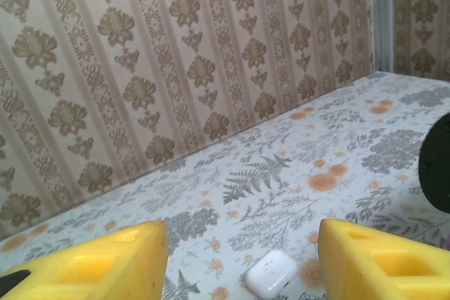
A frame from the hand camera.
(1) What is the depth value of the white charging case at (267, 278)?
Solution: about 34.4 centimeters
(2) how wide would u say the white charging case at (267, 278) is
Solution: about 4.0 centimeters
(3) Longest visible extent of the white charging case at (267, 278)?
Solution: about 5.6 centimeters
